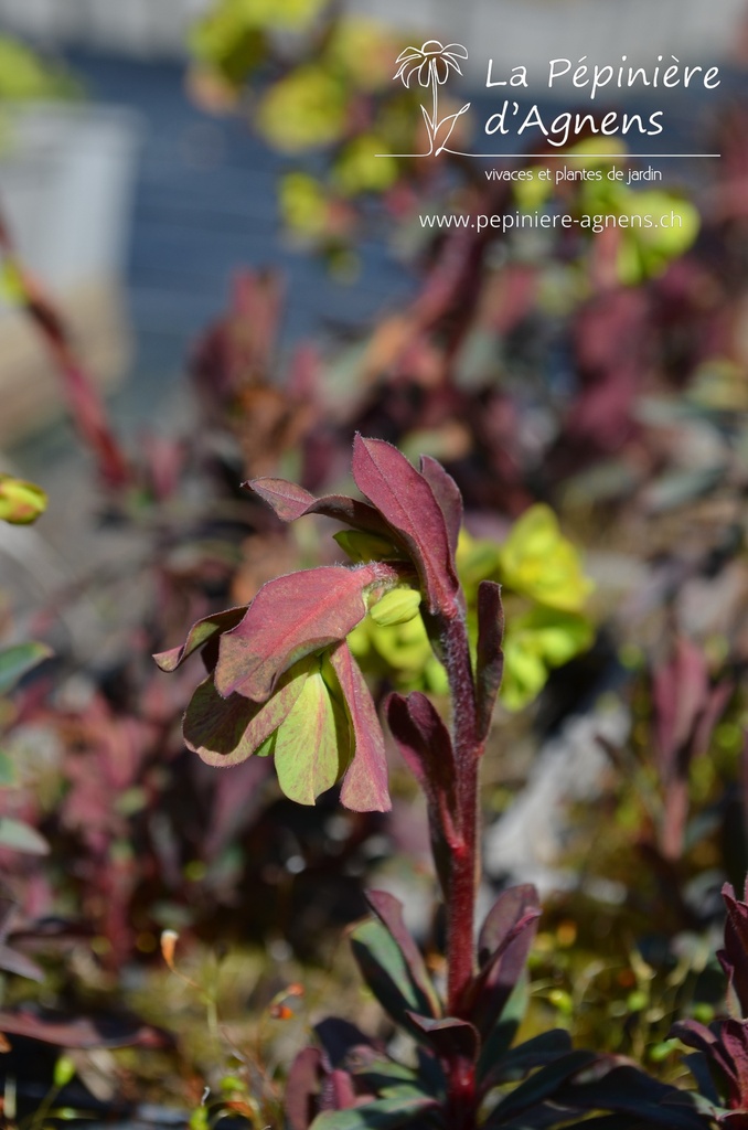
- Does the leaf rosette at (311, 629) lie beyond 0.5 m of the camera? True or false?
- False.
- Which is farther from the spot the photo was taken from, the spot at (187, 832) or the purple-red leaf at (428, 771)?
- The spot at (187, 832).
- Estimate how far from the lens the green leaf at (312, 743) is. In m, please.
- 0.231 m.
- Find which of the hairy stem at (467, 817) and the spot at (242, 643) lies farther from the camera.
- The hairy stem at (467, 817).
